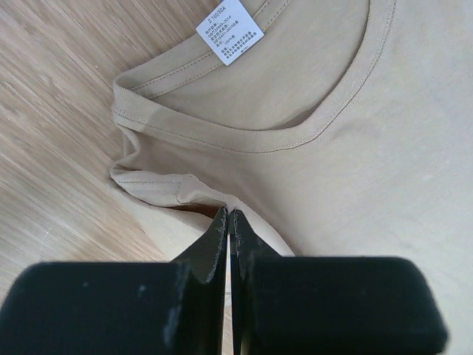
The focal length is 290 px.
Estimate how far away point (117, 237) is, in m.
0.26
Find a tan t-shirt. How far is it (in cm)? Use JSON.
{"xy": [334, 132], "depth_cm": 22.5}
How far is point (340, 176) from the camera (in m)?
0.25
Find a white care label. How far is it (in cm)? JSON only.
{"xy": [229, 29], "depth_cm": 17.8}
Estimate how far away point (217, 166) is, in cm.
23.1
